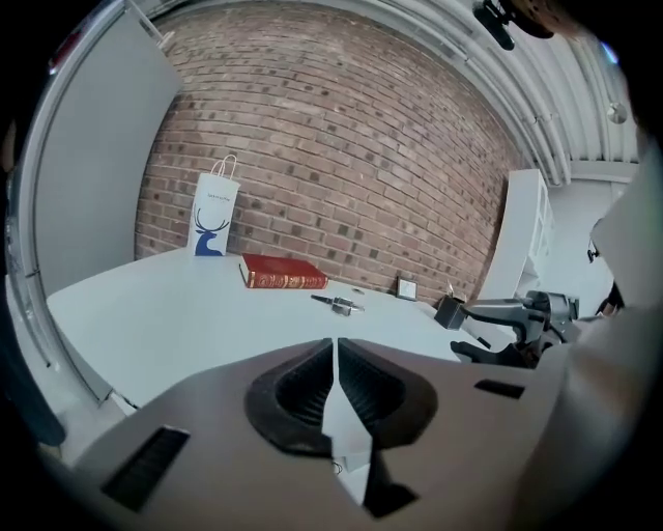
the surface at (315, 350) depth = 9 cm.
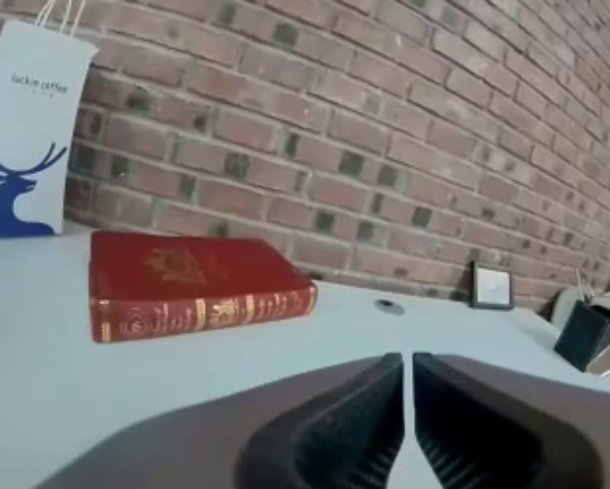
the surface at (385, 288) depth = 61 cm.
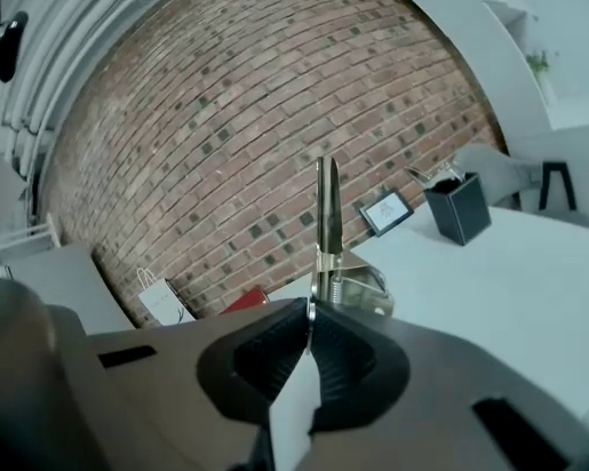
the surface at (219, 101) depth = 49 cm.
